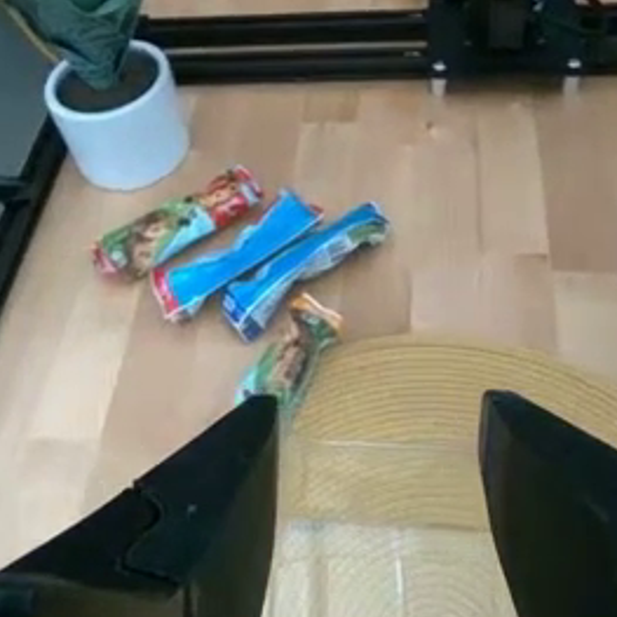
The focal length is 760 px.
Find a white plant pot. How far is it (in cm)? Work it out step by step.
Pixel: (130, 141)
Endpoints: (63, 136), (178, 102)
Size in the image = sqrt((178 - 63)^2 + (136 - 102)^2) = 120 px
Actual size ≈ 9.0 cm
Distance = focal length * actual size / size in the image = 760 * 9.0 / 120 = 57.0 cm
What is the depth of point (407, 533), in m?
0.419
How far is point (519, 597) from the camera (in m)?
0.095
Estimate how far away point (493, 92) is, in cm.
63.5
